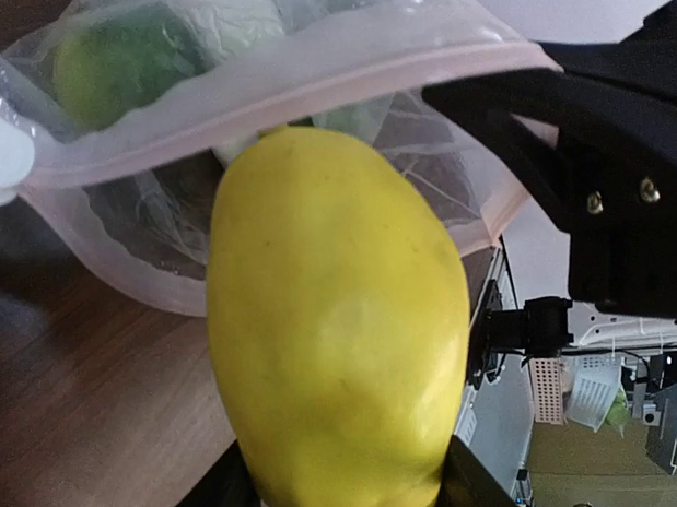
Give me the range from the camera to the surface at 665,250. 8.5cm
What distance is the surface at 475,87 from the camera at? 7.0cm
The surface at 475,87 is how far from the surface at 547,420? 104.9cm
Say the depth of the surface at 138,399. 15.9cm
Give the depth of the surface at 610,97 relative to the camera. 6.2cm
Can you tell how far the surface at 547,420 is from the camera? 82.3cm
